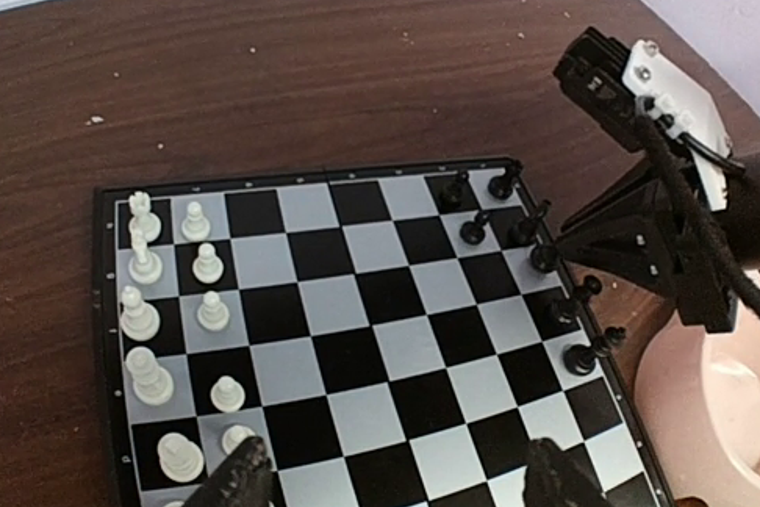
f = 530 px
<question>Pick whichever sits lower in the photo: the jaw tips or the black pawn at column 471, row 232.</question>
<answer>the jaw tips</answer>
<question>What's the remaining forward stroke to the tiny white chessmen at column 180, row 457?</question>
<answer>6.6 cm</answer>
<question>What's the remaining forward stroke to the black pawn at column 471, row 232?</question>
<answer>21.7 cm</answer>
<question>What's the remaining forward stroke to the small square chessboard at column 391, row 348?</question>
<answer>14.4 cm</answer>
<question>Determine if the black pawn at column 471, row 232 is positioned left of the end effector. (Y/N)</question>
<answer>N</answer>
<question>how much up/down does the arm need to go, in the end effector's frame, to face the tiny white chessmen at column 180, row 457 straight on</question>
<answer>down 9.7 cm</answer>
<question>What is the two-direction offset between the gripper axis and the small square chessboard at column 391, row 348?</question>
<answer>left 0.4 cm, down 9.5 cm</answer>
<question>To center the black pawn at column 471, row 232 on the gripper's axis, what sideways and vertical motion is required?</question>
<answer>right 4.4 cm, down 6.7 cm</answer>
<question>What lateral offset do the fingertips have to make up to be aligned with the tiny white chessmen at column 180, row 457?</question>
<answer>left 9.4 cm</answer>
